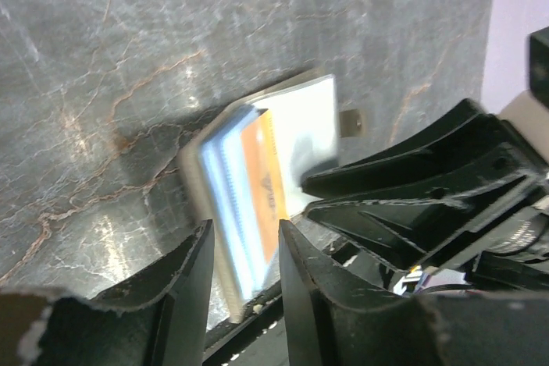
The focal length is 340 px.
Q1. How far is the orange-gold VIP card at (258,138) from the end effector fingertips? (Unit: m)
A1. About 0.066 m from the orange-gold VIP card at (258,138).

